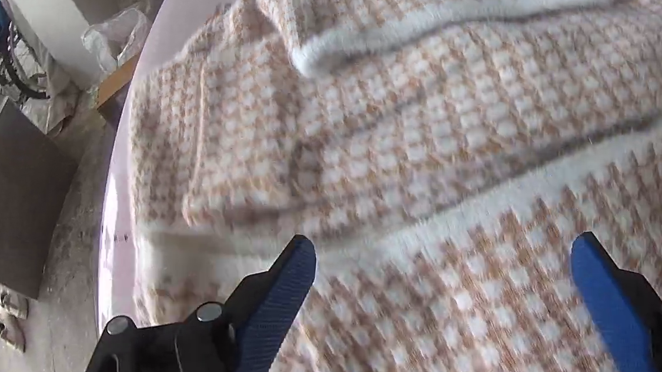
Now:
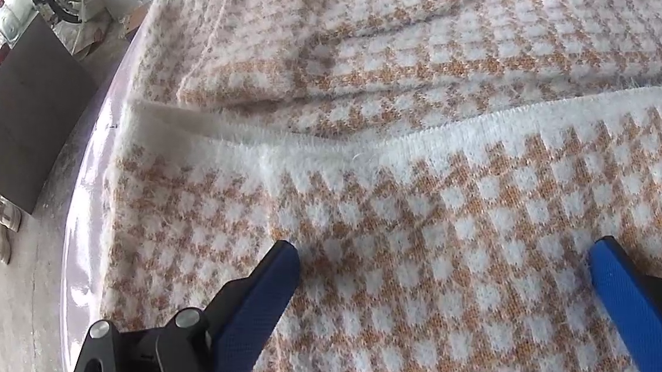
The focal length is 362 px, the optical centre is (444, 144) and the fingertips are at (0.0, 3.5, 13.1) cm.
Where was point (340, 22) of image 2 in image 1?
[319, 126]
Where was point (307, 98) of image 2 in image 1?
[305, 204]
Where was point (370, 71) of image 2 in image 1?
[357, 177]
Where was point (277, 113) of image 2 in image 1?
[281, 220]
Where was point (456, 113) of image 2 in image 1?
[439, 200]
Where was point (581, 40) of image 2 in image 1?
[540, 113]
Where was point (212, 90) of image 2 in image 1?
[217, 208]
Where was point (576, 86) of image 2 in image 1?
[540, 154]
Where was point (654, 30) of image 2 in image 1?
[607, 82]
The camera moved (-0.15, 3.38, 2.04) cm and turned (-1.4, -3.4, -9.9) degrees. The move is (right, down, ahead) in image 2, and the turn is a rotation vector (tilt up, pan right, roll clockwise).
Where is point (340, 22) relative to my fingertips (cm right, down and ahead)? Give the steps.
Match in image 1: (319, 126)
Lens distortion: too large to triangulate
Estimated depth ~ 15.9 cm
Right of the camera ~ -4.9 cm
Down from the camera ~ -5.7 cm
Offset = (right, down, depth) - fingertips = (-4.9, -5.7, 15.9) - (0.0, 3.5, 13.1) = (-4.9, -9.2, 2.8) cm
Between the fingers? no
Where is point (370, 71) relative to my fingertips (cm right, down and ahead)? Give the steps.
Match in image 1: (357, 177)
Lens distortion: small
With the camera's turn undone = (357, 177) rotated by (1.4, 3.4, 9.9) degrees = (376, 154)
Parallax in y = 154 - 71 = 83 px
Pixels from centre = 154 - 144 = 10 px
Depth = (focal length * move down - pixels from centre * move ahead) / parallax = (362 * 3.38 - 10 * 2.04) / 83 = (1223.56 - 20.4) / 83 = 1203.16 / 83 = 14.5 cm
Right of the camera ~ -3.1 cm
Down from the camera ~ -3.0 cm
Offset = (right, down, depth) - fingertips = (-3.1, -3.0, 14.5) - (0.0, 3.5, 13.1) = (-3.1, -6.5, 1.4) cm
Between the fingers? no
